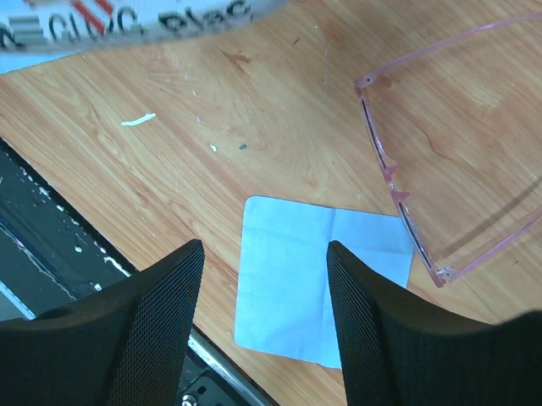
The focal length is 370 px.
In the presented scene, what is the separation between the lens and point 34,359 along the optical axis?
0.166ft

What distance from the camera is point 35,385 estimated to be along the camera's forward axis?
5.4cm

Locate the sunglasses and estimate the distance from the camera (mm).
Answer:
(390, 172), 266 mm

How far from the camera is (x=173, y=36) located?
0.135 meters

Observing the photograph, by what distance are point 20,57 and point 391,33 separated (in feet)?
1.064

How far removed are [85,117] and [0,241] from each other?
0.549ft

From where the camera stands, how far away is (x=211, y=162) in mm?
301

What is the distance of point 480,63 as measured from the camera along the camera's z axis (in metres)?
0.238

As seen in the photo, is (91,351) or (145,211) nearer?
(91,351)

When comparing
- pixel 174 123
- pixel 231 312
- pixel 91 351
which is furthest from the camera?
pixel 231 312

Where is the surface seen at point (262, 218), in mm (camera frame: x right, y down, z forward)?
(-6, 13, 298)

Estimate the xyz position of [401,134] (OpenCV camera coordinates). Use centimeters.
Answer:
(9.4, -4.9, 25.9)

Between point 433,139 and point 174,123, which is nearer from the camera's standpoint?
point 433,139

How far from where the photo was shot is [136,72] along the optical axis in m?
0.302

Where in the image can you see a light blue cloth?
(320, 271)

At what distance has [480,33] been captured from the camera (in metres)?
0.234

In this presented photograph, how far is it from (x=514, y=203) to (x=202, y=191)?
0.769 ft

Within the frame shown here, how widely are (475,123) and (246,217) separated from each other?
0.182 meters

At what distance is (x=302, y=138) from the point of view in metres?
0.278
